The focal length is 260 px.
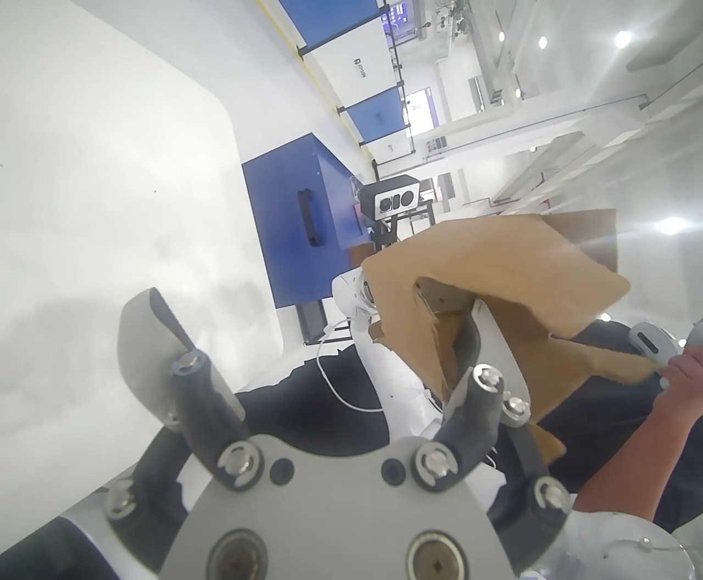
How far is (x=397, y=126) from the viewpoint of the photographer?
4994mm

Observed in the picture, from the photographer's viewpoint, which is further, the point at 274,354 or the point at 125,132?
the point at 274,354

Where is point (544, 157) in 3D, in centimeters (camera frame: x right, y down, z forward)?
(449.5, -294.3, 559.6)

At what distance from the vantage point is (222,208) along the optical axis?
0.508 meters

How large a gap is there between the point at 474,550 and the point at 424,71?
7.330 metres

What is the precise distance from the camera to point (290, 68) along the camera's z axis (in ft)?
9.318

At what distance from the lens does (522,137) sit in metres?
4.876

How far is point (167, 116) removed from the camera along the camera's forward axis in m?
0.423

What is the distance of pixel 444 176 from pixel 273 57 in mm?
5280

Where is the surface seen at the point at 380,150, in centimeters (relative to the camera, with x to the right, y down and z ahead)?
(86.0, -308.1, 578.1)

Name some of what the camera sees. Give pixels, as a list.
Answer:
- carton (495, 265)

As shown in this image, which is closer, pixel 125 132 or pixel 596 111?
pixel 125 132

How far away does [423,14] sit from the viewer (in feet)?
14.583

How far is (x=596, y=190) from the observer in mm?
4975

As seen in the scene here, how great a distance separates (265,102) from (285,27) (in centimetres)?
144.7

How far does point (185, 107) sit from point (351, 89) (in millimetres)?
4461

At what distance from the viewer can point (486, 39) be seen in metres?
4.480

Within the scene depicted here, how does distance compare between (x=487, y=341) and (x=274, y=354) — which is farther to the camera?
(x=274, y=354)
